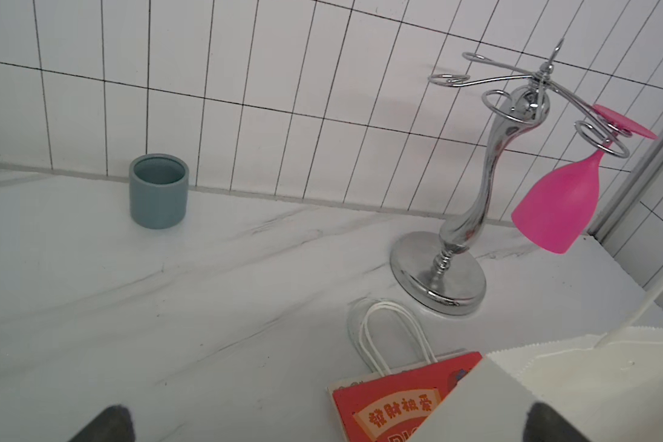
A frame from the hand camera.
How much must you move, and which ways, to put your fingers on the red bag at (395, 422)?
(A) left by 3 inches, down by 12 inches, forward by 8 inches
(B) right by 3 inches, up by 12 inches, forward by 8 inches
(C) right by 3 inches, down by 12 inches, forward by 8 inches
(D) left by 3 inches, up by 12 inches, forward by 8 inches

C

